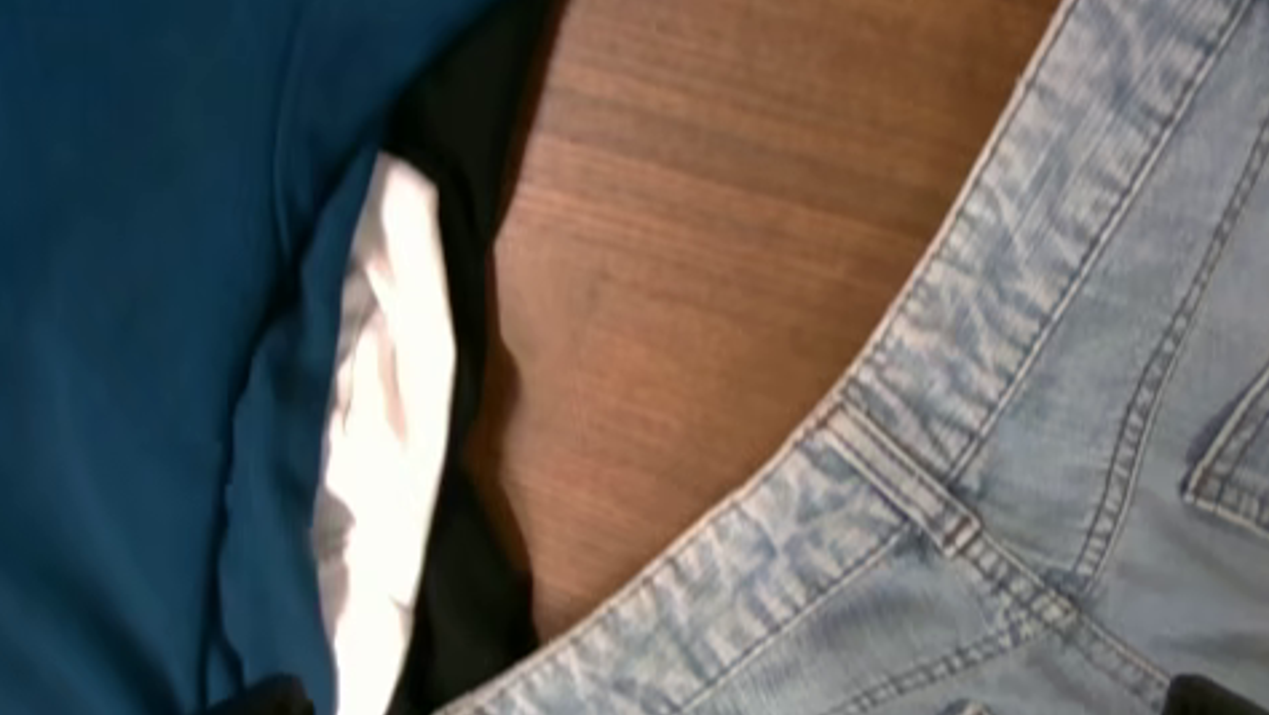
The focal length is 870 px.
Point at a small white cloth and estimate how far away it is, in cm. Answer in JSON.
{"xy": [386, 427], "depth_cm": 23.8}
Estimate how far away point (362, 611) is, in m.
0.25
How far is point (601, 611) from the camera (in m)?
0.26
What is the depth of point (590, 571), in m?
0.27
